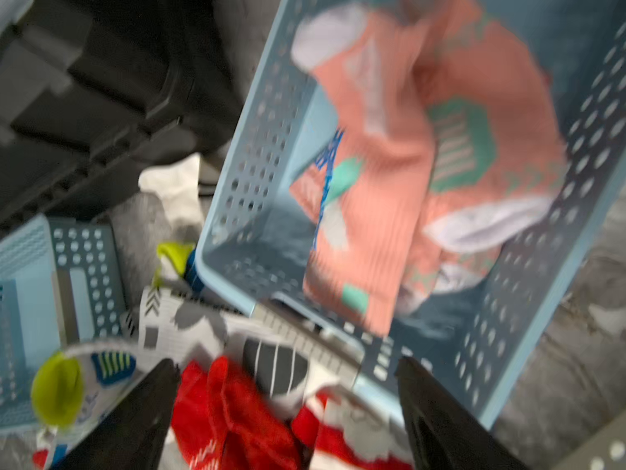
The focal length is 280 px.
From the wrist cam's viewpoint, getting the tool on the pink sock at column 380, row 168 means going up.
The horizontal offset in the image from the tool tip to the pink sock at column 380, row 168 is 0.060 m to the right.
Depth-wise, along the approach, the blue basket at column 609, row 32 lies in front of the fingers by 0.153 m.
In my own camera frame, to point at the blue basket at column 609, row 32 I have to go up.
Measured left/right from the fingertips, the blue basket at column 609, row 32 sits 0.209 m to the right.
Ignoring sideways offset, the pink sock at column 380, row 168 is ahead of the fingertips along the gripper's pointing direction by 0.120 m.
